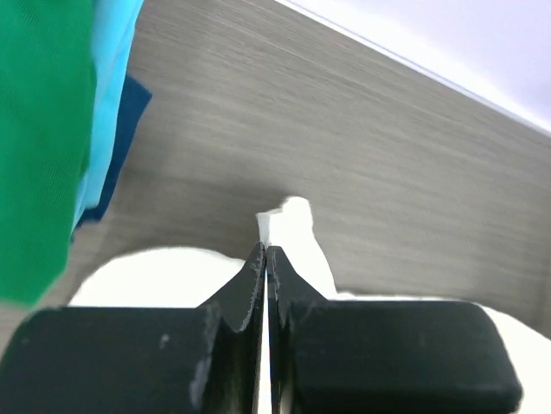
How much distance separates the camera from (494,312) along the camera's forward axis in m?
0.423

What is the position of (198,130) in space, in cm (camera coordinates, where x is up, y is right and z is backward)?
(6.5, -6.5, -28.8)

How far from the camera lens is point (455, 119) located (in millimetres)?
409

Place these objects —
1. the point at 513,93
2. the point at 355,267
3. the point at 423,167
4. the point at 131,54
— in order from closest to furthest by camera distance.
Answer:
the point at 131,54 < the point at 355,267 < the point at 423,167 < the point at 513,93

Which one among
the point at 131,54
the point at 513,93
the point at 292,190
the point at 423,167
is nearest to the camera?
the point at 131,54

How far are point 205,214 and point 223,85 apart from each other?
114mm

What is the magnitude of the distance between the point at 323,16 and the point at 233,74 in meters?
0.120

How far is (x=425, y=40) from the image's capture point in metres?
0.354

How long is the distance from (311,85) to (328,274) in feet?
0.607

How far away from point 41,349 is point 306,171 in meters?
0.304

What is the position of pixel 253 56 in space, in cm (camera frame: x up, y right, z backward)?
(13.7, -2.0, -30.9)

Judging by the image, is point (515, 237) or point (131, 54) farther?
point (515, 237)

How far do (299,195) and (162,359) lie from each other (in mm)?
296

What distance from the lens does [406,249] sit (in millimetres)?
374

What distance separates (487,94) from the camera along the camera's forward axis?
1.404ft

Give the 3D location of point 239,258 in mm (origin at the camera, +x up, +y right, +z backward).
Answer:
(-45, -32, -299)

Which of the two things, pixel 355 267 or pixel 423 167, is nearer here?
pixel 355 267

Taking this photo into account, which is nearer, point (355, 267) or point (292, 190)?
point (292, 190)

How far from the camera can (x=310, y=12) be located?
0.336 meters

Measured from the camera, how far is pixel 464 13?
0.306 metres

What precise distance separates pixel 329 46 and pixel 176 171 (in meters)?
0.199

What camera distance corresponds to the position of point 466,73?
0.396 meters

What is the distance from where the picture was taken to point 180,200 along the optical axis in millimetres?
280
